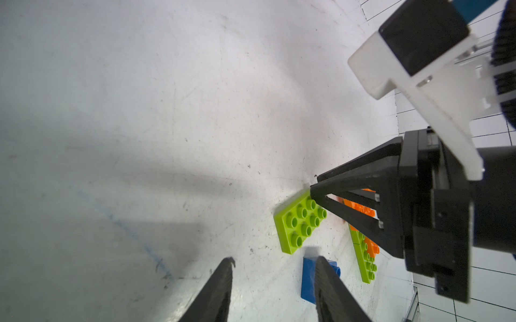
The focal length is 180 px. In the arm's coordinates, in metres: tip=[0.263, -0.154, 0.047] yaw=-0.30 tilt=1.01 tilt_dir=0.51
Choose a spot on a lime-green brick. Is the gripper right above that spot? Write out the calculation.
Lime-green brick: pixel (300, 218)
Going straight down, the gripper lands at: (228, 251)
Gap right in the image ~ 0.070 m
Gap up in the image ~ 0.015 m
Image right, in the arm's axes = (cos(yaw), sin(yaw)) = (cos(-0.30), sin(-0.30)) = (0.955, -0.296)
Image up, in the arm's axes = (-sin(yaw), cos(yaw)) = (0.296, 0.955)
Move = gap right * image right + gap up * image up = 0.070 * (0.955, -0.296) + 0.015 * (0.296, 0.955) = (0.071, -0.006) m
Goal = tip + move = (0.263, -0.154) + (0.071, -0.006) = (0.334, -0.160) m
Distance to move = sqrt(0.071**2 + (-0.006)**2) = 0.071 m
Lined up (within 0.02 m)? 0.071 >= 0.02, so no
